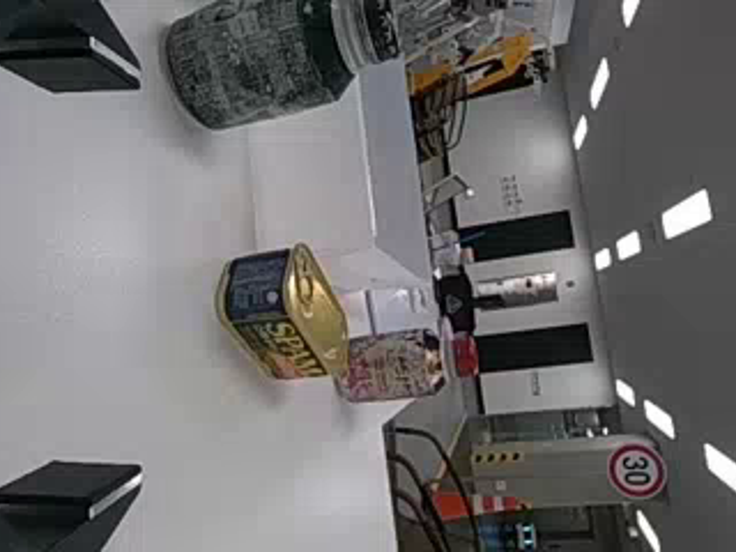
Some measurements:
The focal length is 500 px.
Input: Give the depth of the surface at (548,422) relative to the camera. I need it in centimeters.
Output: 619.2cm.
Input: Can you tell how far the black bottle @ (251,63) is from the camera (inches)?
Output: 11.1in.
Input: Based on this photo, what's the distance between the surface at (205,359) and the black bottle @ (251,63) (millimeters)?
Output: 171mm.
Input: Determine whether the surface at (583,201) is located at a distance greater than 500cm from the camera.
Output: Yes.
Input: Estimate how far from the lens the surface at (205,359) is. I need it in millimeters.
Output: 293mm.
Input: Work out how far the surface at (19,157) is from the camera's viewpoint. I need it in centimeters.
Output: 20.1cm.
